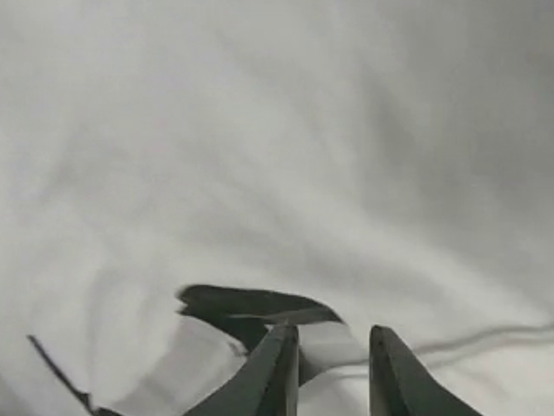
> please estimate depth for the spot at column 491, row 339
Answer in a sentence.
Measured from the camera, the spot at column 491, row 339 is 0.183 m away.
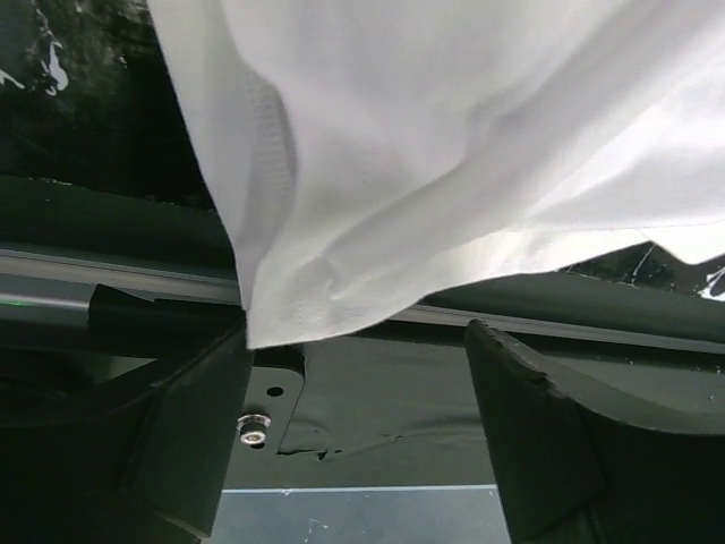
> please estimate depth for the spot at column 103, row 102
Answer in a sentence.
Measured from the camera, the spot at column 103, row 102 is 0.098 m away.
